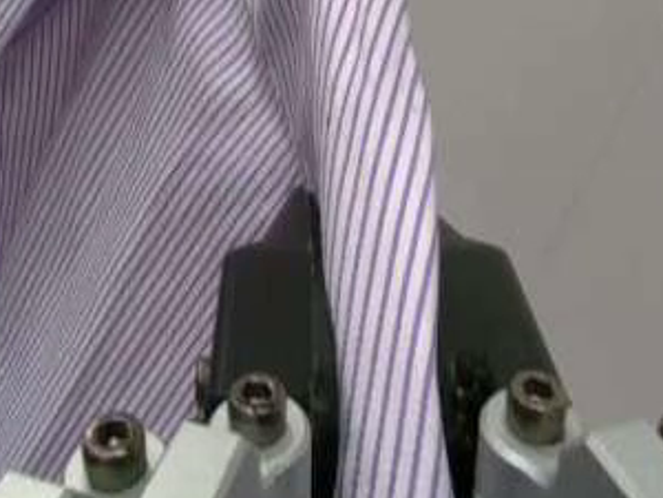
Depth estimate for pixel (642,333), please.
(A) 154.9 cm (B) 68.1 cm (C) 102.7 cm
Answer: B
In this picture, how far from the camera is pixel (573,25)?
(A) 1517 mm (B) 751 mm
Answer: B
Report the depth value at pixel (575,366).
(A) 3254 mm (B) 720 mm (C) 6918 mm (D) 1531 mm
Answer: B
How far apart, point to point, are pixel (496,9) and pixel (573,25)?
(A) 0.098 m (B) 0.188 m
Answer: A
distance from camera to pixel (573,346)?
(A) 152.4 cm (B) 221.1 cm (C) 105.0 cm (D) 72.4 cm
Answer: D
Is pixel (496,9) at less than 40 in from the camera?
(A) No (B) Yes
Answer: B
